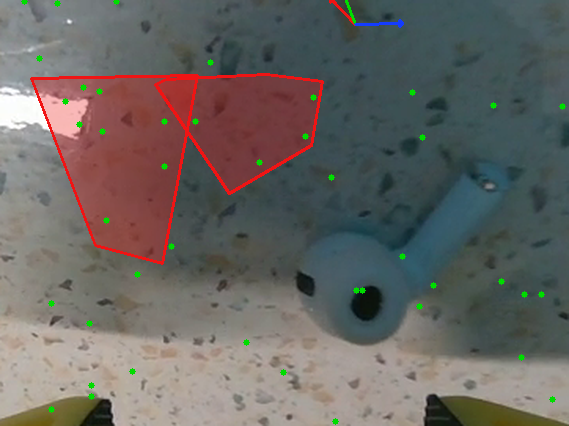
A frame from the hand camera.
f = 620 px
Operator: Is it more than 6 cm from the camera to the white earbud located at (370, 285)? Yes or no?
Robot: Yes
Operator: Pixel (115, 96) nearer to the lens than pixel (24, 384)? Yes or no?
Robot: Yes
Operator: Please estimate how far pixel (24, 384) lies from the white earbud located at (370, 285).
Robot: Roughly 7.1 cm.
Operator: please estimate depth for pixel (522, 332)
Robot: Somewhere near 10.2 cm.
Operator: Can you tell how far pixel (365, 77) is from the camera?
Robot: It's roughly 8.0 cm from the lens.
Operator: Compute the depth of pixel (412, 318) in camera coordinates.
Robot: I'd say 10.1 cm.
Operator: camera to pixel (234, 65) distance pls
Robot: Roughly 8.0 cm.
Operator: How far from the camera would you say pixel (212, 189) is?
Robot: Around 9.1 cm.
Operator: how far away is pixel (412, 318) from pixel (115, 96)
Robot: That's roughly 5.8 cm.
